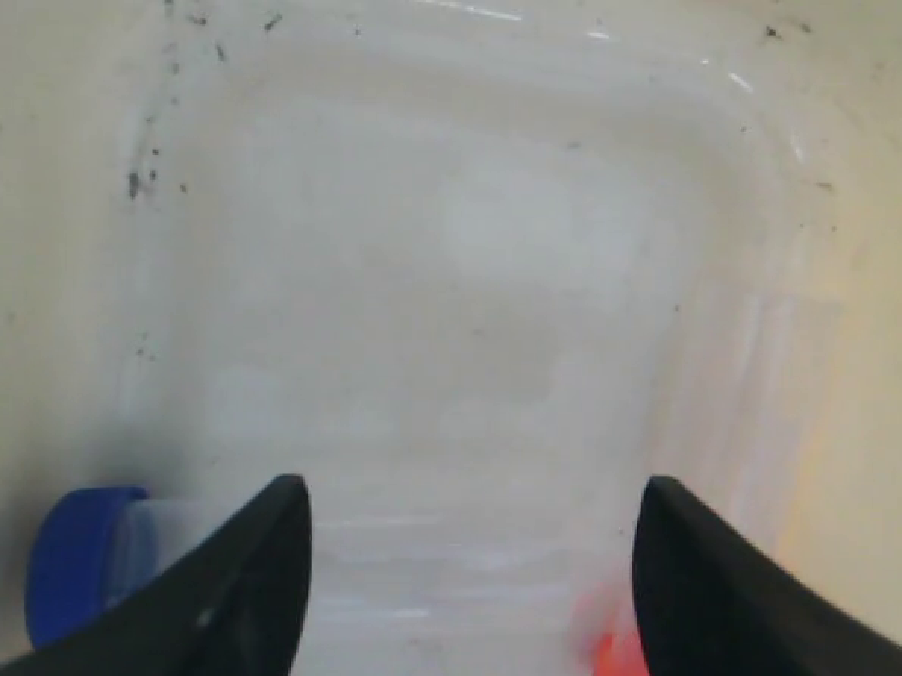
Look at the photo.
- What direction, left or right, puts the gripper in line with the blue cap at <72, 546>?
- left
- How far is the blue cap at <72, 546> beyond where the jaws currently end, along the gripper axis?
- 0.015 m
